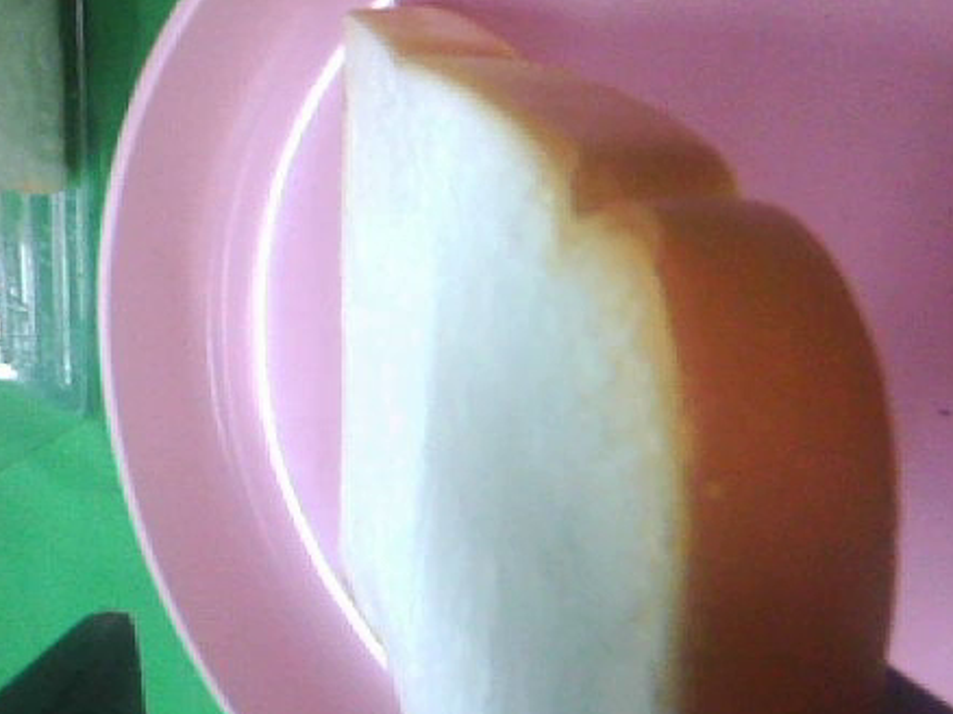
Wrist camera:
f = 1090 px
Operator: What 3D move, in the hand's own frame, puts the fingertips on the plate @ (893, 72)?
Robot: Right 0.066 m, up 0.060 m, forward 0.050 m.
